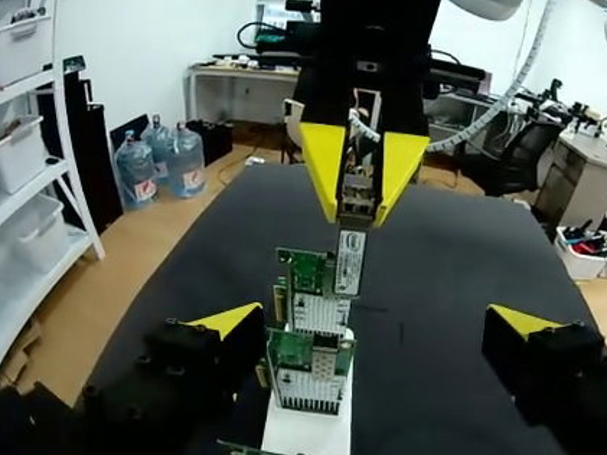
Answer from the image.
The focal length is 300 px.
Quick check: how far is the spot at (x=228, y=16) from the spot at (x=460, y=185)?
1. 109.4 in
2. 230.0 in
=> 1.
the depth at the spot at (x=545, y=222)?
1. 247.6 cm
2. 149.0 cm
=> 2.
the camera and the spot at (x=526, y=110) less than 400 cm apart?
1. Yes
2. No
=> 1.
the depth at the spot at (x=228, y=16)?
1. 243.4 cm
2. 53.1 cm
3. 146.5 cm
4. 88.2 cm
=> 1.
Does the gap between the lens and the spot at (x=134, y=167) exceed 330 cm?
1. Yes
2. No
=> 2.
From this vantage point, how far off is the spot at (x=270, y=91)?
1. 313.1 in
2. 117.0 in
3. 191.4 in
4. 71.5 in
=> 2.
